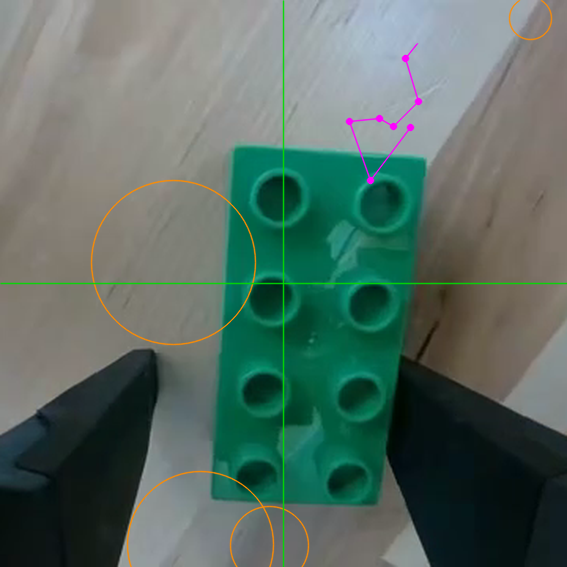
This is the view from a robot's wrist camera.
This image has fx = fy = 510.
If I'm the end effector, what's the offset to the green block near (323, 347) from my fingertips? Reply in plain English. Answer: That's 0.6 cm right, 1.8 cm up and 2.2 cm back.
